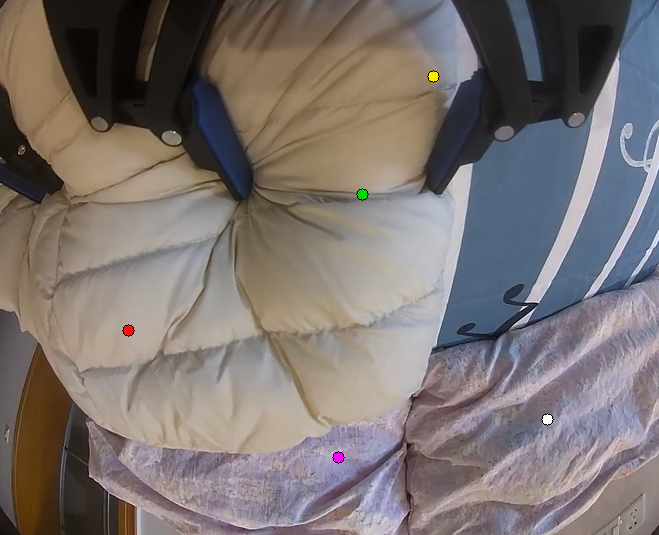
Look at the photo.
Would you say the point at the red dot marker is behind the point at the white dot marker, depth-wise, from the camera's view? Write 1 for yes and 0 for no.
0
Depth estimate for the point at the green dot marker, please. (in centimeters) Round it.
10
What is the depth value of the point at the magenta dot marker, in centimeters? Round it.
26
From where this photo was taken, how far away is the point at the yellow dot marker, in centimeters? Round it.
7
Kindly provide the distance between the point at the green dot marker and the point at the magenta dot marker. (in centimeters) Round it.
29
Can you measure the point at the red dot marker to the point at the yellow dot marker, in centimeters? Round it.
15
